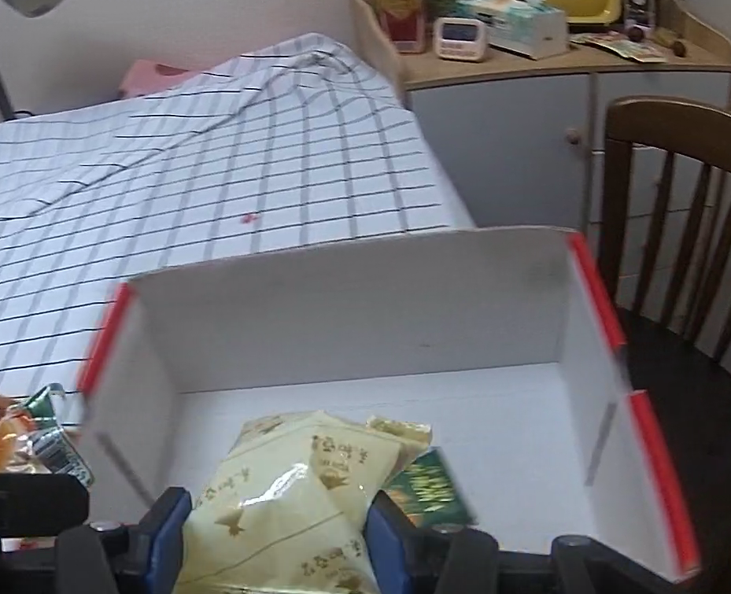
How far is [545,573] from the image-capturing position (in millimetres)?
84

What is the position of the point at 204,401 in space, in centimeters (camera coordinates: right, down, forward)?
(-11.6, 7.5, 40.8)

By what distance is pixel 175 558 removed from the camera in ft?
0.350

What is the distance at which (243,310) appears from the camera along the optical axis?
1.211 ft

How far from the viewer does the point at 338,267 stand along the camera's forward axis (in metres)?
0.352

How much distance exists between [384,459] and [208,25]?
1066mm

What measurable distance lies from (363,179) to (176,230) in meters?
0.210

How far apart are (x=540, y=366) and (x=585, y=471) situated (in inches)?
3.53

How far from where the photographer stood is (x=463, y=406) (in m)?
0.378

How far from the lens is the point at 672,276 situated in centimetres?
81.6

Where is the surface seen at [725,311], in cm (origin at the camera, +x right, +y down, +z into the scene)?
(57.5, 0.5, 80.3)

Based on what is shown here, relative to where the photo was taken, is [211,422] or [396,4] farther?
[396,4]

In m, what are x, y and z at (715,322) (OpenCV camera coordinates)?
(0.564, 0.024, 0.818)

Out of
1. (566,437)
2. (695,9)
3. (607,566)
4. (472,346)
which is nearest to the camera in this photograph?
(607,566)

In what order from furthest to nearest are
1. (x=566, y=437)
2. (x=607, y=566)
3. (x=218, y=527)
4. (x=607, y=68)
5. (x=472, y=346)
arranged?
(x=607, y=68), (x=472, y=346), (x=566, y=437), (x=218, y=527), (x=607, y=566)

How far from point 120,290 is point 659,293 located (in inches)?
33.40

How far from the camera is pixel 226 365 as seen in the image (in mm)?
399

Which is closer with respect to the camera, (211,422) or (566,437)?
(566,437)

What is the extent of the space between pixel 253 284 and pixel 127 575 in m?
0.281

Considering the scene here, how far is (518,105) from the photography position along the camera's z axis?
825 mm

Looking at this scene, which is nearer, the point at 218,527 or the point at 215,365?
the point at 218,527

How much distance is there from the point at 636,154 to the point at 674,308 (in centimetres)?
24.1

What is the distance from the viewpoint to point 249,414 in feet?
1.295
